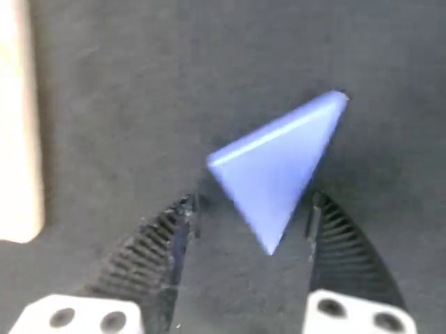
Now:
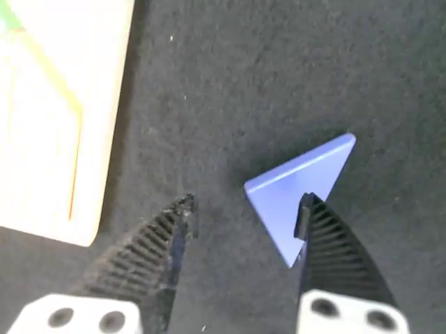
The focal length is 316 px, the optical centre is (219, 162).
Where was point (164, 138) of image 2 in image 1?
[90, 115]
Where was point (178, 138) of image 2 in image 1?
[108, 115]
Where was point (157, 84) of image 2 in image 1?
[72, 48]
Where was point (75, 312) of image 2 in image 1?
on the gripper
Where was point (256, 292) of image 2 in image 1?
[225, 290]
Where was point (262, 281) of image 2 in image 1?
[229, 277]
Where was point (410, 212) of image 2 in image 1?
[396, 192]
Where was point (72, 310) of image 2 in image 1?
on the gripper
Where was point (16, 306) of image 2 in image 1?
out of view
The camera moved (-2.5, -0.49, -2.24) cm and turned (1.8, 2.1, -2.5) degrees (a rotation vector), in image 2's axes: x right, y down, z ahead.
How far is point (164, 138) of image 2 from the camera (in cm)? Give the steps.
In image 1: (90, 115)
Lens distortion: small
Without the rotation = (90, 115) rotated by (-1.8, -2.1, 2.5) degrees = (79, 119)
Shift in x = 79 - 164 = -85 px
Pixels from centre = 79 - 219 = -140 px
Depth = (focal length * move right - pixels from centre * move ahead) / shift = (316 * (-2.5) - (-140) * (-2.24)) / (-85) = (-790 - 313.6) / (-85) = -1103.6 / (-85) = 13.0 cm
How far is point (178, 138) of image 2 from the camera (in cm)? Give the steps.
In image 1: (108, 115)
Lens distortion: small
Without the rotation = (108, 115) rotated by (-1.8, -2.1, 2.5) degrees = (97, 119)
Shift in x = 97 - 178 = -81 px
Pixels from centre = 97 - 219 = -122 px
Depth = (focal length * move right - pixels from centre * move ahead) / shift = (316 * (-2.5) - (-122) * (-2.24)) / (-81) = (-790 - 273.28) / (-81) = -1063.28 / (-81) = 13.1 cm
